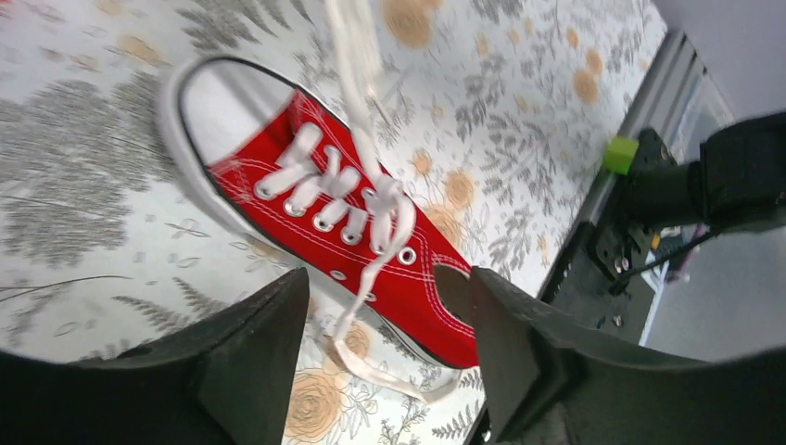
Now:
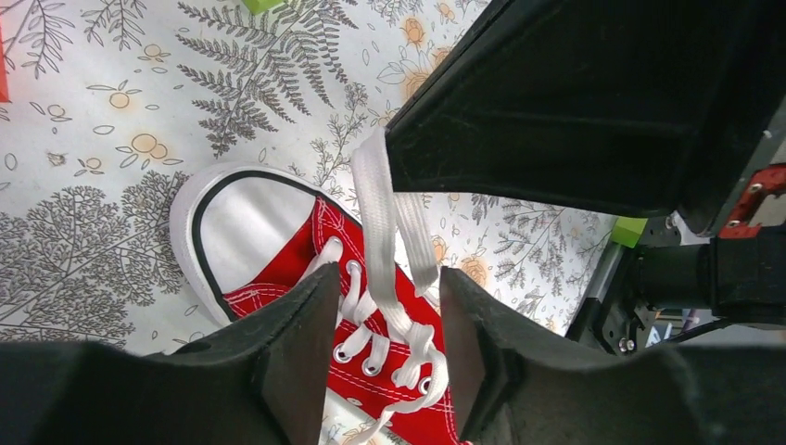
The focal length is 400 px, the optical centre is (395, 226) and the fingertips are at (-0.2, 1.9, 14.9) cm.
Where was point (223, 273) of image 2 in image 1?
[208, 145]
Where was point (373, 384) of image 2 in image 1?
[354, 252]
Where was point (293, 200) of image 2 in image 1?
[271, 88]
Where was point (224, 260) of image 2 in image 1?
[208, 133]
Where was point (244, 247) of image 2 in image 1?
[226, 124]
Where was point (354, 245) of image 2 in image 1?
[333, 134]
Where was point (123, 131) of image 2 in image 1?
[112, 33]
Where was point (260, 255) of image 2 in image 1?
[242, 131]
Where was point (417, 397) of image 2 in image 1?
[398, 266]
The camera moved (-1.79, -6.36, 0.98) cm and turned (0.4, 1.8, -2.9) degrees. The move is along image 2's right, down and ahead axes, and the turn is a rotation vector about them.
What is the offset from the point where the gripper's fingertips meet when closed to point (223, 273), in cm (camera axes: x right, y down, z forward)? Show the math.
Match in image 1: (208, 145)
Lens distortion: small
Without the rotation = (208, 145) rotated by (-0.4, -1.8, 2.9) degrees = (197, 137)
Shift in y = 137 - 273 = -136 px
Pixels from centre = 137 - 226 = -89 px
Depth = (focal length * move down - pixels from centre * move ahead) / shift = (400 * (-6.36) - (-89) * 0.98) / (-136) = (-2544 - (-87.22)) / (-136) = -2456.78 / (-136) = 18.1 cm
Right of the camera = (x - centre x) * depth / focal length = (223 - 395) * 18.1 / 400 = -7.8 cm
Down from the camera = (y - centre y) * depth / focal length = (273 - 226) * 18.1 / 400 = 2.1 cm
Offset = (right, down, depth) - fingertips = (-7.8, 2.1, 18.1) - (-0.2, 1.9, 14.9) = (-7.6, 0.2, 3.2) cm
Between the fingers? no
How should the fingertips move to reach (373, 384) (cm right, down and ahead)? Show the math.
Match in image 1: (354, 252)
Lens distortion: small
Without the rotation = (354, 252) rotated by (-0.4, -1.8, 2.9) degrees = (340, 252)
Shift in y = 252 - 384 = -132 px
Pixels from centre = 252 - 226 = 26 px
Depth = (focal length * move down - pixels from centre * move ahead) / shift = (400 * (-6.36) - 26 * 0.98) / (-132) = (-2544 - 25.48) / (-132) = -2569.48 / (-132) = 19.5 cm
Right of the camera = (x - centre x) * depth / focal length = (373 - 395) * 19.5 / 400 = -1.1 cm
Down from the camera = (y - centre y) * depth / focal length = (384 - 226) * 19.5 / 400 = 7.7 cm
Offset = (right, down, depth) - fingertips = (-1.1, 7.7, 19.5) - (-0.2, 1.9, 14.9) = (-0.9, 5.8, 4.6) cm
Between the fingers? no
